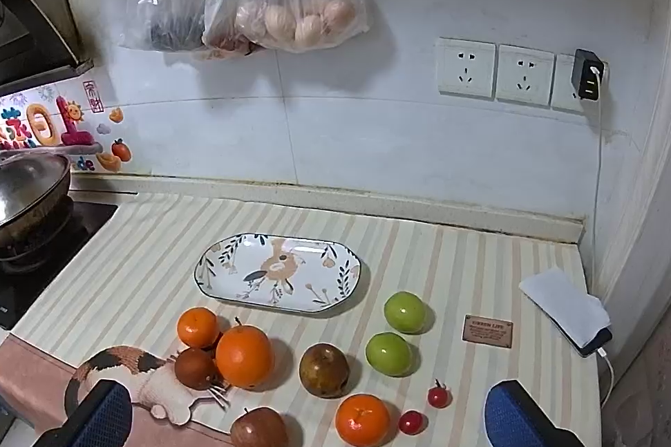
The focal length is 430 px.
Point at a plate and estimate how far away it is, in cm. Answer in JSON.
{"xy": [259, 270], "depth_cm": 72.7}
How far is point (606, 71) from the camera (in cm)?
47.5
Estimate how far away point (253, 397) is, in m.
0.552
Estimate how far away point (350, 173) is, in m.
0.782
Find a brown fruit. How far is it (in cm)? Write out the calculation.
Position in the image: (324, 367)
Endpoints: (316, 395), (332, 345)
Apparent size = sqrt((332 - 316)**2 + (395 - 345)**2) = 52 px
Actual size ~ 6.7 cm
Distance from the camera = focal length * actual size / apparent size = 430 * 6.7 / 52 = 55.4 cm
